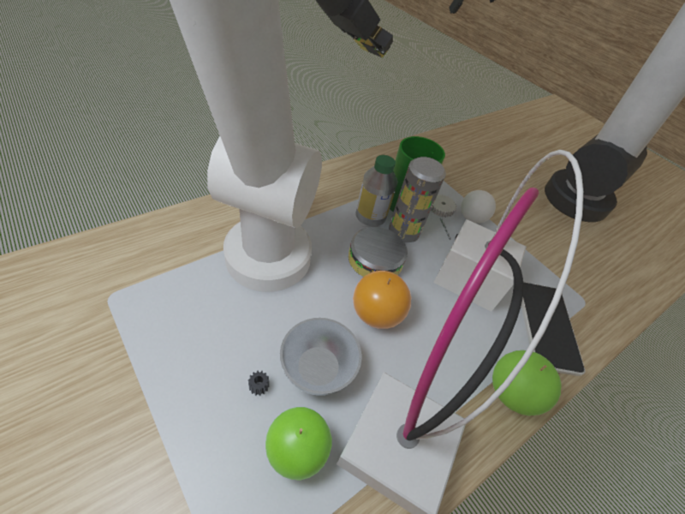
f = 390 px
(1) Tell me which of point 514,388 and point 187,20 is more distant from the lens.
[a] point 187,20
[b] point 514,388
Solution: b
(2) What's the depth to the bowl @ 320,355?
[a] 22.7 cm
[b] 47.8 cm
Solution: b
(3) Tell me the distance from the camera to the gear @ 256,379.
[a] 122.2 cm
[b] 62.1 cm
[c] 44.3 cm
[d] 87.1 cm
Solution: c
